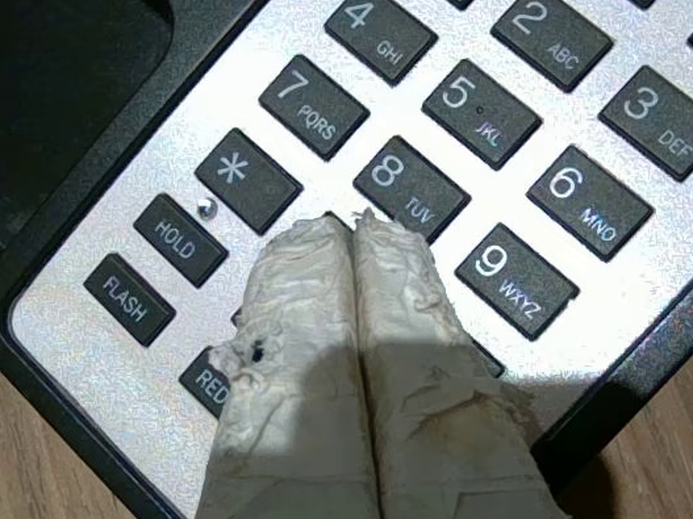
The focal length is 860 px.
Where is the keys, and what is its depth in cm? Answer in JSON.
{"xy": [481, 111], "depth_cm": 12.3}
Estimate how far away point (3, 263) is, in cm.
14.1
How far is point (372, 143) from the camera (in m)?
0.127
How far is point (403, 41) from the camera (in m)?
0.126
